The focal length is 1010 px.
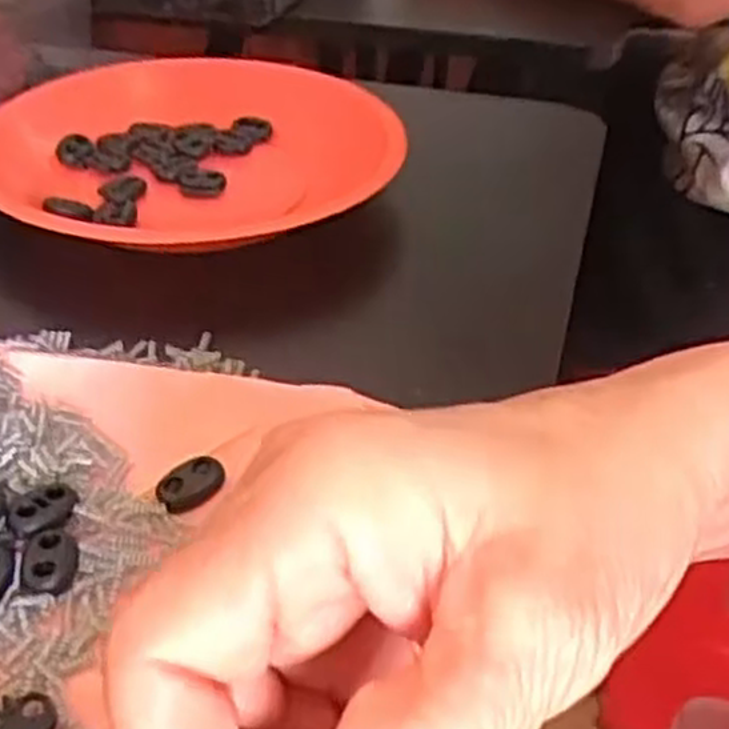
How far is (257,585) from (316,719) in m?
0.044

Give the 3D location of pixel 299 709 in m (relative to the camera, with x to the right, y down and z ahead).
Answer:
(-0.012, 0.064, 0.183)

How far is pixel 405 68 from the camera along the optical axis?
0.702 metres

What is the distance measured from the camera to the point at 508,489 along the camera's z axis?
0.543 feet

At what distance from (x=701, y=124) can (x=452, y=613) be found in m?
0.777

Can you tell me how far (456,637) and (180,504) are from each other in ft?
0.532

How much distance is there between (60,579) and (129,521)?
2.9 centimetres

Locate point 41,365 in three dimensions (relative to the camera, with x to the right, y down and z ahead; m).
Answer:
(-0.113, 0.001, 0.351)

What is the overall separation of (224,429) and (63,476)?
52 mm

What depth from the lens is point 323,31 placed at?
679 millimetres

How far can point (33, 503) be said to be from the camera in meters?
0.285

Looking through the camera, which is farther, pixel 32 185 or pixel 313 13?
pixel 313 13

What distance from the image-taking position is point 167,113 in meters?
0.518

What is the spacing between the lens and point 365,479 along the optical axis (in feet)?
0.529

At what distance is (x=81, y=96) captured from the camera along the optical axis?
50.3 cm

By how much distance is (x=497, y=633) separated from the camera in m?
0.152

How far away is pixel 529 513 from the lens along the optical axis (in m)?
0.164

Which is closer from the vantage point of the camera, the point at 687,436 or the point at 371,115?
the point at 687,436

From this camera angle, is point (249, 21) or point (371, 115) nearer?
point (371, 115)

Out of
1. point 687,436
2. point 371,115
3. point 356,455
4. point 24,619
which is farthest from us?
point 371,115

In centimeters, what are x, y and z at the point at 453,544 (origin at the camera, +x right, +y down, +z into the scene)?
(1.4, 2.9, 16.2)

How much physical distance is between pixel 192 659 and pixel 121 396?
0.199m

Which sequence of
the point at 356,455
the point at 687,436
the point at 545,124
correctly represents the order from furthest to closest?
the point at 545,124
the point at 687,436
the point at 356,455
